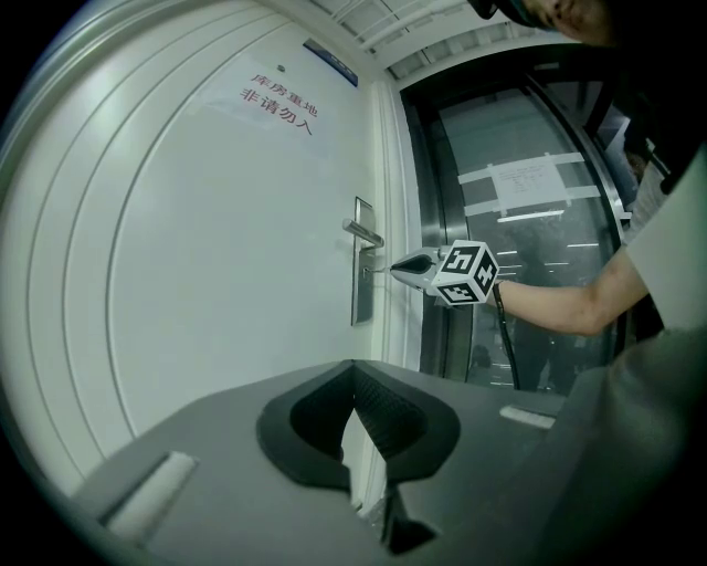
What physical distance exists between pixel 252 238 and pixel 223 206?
0.211 feet

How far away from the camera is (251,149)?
0.214 metres

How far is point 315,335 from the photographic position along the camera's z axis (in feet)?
1.011

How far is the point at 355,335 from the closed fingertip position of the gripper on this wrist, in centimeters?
29.1

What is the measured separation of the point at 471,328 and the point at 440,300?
50.2 centimetres

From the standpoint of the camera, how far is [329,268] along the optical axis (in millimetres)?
342

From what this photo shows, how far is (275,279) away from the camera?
0.256 metres

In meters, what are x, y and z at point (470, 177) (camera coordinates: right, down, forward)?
(0.569, -0.495, 0.632)

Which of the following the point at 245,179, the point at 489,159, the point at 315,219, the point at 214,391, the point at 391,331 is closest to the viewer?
the point at 214,391

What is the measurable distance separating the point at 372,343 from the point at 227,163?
497 mm

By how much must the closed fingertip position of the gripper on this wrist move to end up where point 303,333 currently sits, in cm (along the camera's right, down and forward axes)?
(-9.8, 4.5, 17.8)

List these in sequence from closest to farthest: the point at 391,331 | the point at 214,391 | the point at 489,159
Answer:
the point at 214,391, the point at 391,331, the point at 489,159

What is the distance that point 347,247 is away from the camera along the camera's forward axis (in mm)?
383

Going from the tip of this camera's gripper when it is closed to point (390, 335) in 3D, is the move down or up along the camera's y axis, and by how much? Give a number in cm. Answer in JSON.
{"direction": "down", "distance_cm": 10.3}

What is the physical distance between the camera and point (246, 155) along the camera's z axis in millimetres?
210

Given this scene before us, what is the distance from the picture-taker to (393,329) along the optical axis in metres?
0.449

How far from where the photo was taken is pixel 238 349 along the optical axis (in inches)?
8.03

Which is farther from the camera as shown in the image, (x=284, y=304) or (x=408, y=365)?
(x=408, y=365)

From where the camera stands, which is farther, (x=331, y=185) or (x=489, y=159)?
(x=489, y=159)

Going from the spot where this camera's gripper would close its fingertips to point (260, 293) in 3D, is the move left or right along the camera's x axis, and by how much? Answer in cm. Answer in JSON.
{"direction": "left", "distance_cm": 15.0}

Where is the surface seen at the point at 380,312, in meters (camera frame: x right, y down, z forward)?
(0.075, 0.088, 0.436)

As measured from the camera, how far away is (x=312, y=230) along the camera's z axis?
1.022 feet

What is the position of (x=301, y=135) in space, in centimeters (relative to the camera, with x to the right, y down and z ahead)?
(-11.1, -31.1, 28.4)

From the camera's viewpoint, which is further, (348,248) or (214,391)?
(348,248)

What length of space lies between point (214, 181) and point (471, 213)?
34.66 inches

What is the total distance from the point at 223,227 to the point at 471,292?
368mm

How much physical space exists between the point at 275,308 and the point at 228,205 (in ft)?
0.578
